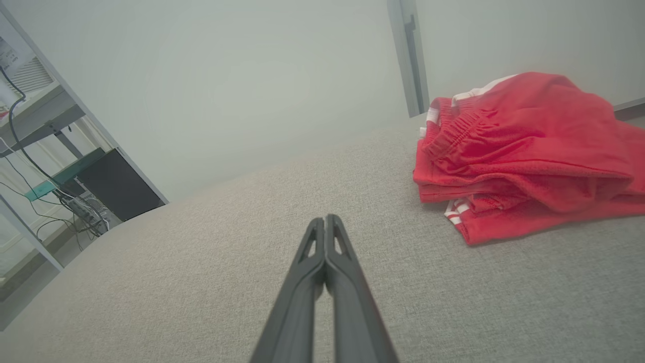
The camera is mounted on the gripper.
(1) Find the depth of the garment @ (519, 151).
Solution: Roughly 20.0 cm
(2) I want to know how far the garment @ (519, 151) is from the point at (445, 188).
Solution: Roughly 6.4 cm
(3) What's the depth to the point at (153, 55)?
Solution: Roughly 68.2 cm
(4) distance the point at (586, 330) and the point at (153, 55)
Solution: Roughly 97.1 cm
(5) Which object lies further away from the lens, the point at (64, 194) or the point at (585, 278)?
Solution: The point at (64, 194)
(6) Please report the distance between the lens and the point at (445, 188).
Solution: Roughly 22.9 cm
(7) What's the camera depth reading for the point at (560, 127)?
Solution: Roughly 21.1 cm
